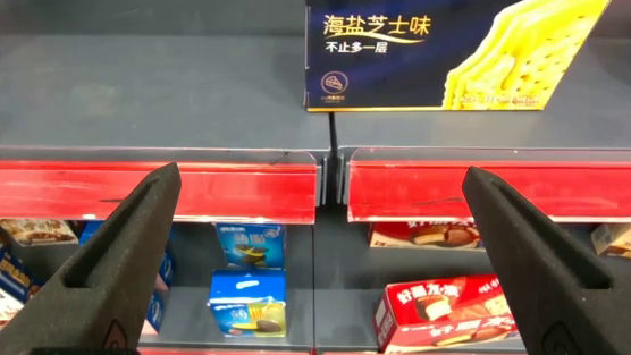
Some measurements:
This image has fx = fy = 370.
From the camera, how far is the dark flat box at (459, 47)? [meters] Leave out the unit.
0.219
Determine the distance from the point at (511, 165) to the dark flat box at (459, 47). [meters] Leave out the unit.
0.077
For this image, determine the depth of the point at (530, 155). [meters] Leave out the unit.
0.232
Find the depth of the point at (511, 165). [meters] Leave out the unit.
0.228
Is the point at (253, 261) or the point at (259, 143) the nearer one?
point at (259, 143)
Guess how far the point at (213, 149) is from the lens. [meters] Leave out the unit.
0.230
